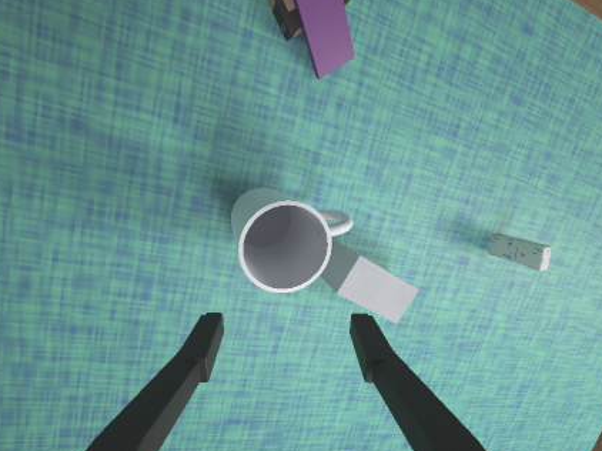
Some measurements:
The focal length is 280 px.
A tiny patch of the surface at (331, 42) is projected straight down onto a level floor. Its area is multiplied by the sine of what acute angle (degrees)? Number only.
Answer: 69
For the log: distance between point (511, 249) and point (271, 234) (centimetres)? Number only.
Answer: 31.2
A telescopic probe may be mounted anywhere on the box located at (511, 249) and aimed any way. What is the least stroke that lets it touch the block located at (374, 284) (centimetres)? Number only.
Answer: 15.8
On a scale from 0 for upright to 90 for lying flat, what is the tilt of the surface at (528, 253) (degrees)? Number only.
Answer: 0
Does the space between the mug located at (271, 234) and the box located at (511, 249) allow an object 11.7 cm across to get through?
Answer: yes
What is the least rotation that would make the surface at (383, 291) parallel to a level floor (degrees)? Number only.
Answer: 0
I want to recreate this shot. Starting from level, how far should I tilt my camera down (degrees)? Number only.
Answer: 69
